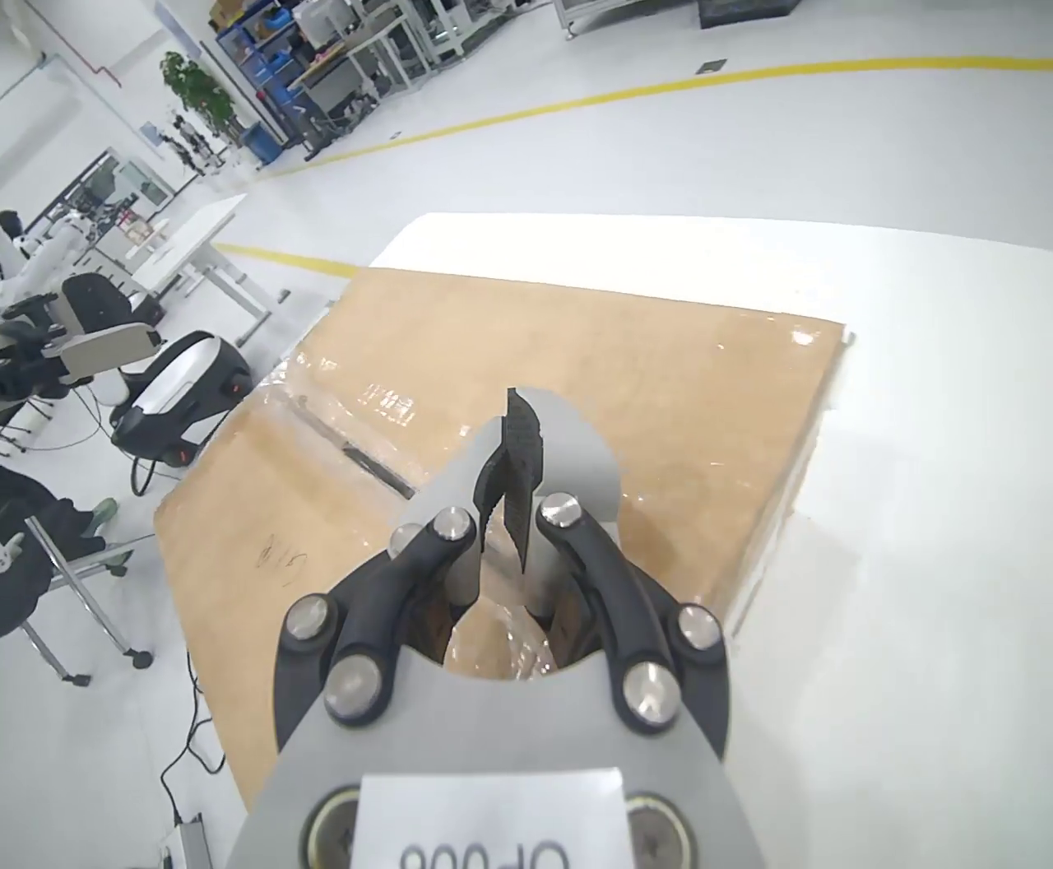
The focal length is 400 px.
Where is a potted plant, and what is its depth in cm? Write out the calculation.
Location: (192, 82)
Opposite edges: (164, 57), (239, 133)
Apparent size = sqrt((239 - 164)**2 + (133 - 57)**2) = 107 px
True size ~ 118.1 cm
Depth = focal length * true size / apparent size = 400 * 118.1 / 107 = 441.5 cm
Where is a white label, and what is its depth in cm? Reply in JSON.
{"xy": [543, 819], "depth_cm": 4.6}
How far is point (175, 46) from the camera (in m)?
4.421
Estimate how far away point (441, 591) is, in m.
0.080
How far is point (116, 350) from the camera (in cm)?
21.7
